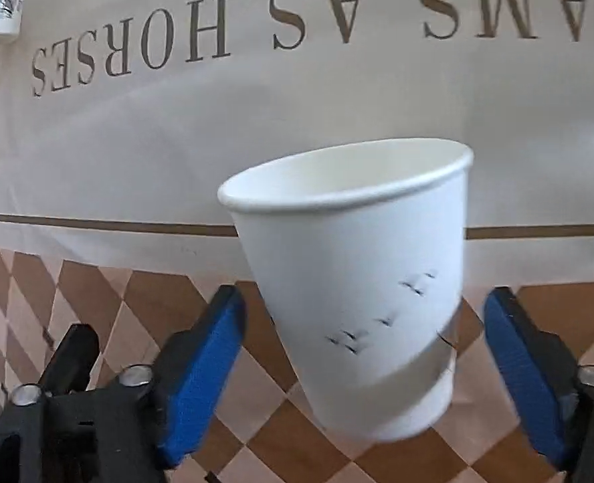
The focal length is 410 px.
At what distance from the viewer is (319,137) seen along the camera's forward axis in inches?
6.24

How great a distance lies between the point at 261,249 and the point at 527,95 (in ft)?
0.371

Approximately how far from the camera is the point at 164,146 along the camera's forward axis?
0.182 metres

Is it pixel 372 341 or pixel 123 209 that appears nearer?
pixel 372 341

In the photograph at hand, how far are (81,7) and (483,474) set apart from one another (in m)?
0.333

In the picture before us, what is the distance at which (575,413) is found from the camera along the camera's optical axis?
61 mm

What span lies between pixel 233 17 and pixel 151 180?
8.4 centimetres

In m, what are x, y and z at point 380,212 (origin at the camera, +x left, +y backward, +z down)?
(-0.017, -0.081, -0.006)

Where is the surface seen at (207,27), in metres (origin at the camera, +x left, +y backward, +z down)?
(0.042, -0.161, -0.091)

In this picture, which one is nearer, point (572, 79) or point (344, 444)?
point (572, 79)

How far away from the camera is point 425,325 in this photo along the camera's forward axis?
9.8 centimetres

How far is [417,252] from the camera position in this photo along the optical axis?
88mm

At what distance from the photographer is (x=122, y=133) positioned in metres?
0.188

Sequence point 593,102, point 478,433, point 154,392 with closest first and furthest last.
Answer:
1. point 154,392
2. point 593,102
3. point 478,433

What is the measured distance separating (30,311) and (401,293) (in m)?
0.279

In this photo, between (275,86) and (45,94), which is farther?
(45,94)

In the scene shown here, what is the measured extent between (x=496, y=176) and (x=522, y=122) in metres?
0.024

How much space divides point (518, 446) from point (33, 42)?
1.167 feet

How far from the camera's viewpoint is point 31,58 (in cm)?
20.1

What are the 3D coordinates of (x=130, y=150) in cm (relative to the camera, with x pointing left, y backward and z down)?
(8.3, -18.9, -4.2)

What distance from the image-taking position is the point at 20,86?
20.9 centimetres

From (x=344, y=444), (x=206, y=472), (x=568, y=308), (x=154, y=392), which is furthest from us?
(x=206, y=472)

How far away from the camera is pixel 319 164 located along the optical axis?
146mm
